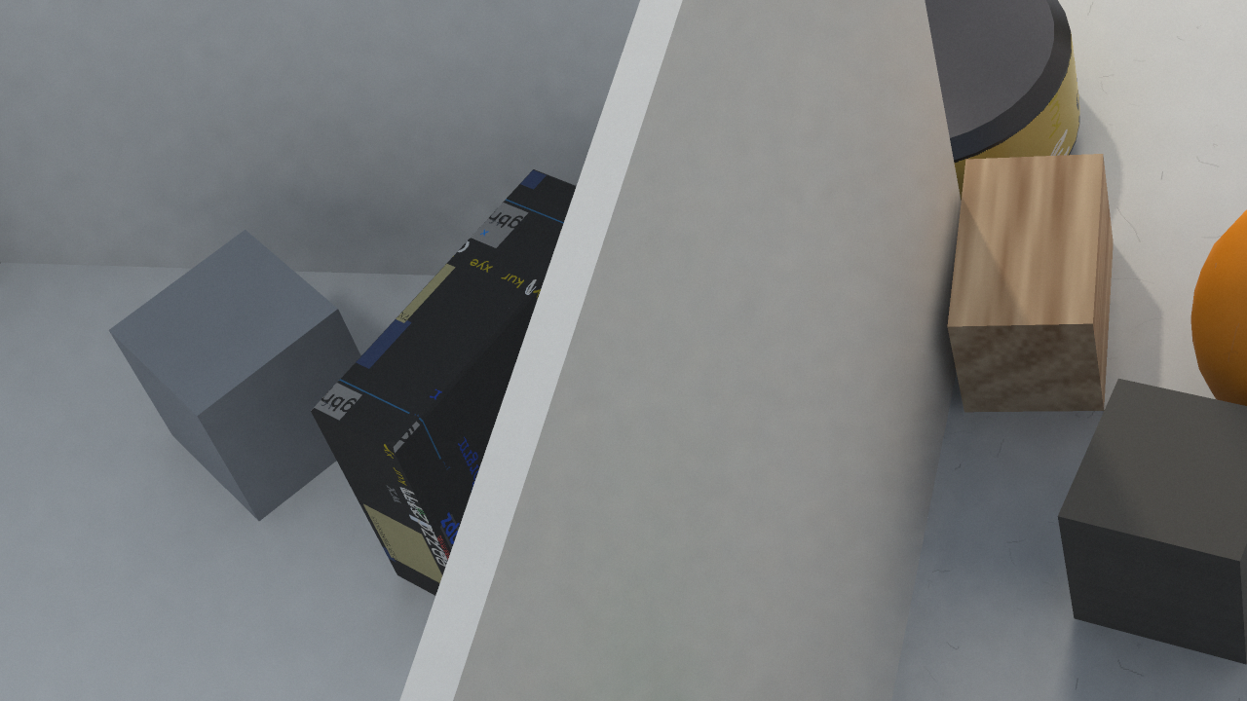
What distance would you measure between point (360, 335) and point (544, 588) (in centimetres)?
33.3

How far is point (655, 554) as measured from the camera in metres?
0.369

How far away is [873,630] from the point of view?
1.693 ft

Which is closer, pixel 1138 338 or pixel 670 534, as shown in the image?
pixel 670 534

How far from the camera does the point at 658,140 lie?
0.362 metres

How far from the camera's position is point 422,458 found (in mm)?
534

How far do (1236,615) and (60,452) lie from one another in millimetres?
321

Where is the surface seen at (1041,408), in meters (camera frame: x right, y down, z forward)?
(0.103, 0.014, 0.579)

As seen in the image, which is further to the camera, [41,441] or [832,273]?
[41,441]

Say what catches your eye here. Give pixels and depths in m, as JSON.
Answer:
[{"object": "cube", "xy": [242, 369], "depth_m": 0.586}]

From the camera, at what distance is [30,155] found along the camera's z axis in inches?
25.90

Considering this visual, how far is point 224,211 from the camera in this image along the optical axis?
65.7 centimetres

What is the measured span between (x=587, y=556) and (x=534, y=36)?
0.257m

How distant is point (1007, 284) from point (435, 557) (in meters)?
0.152

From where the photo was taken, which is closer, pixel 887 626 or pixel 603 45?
pixel 887 626

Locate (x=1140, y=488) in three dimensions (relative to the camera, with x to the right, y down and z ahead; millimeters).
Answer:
(112, 30, 509)

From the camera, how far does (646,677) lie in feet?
1.203

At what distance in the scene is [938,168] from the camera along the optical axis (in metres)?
0.564
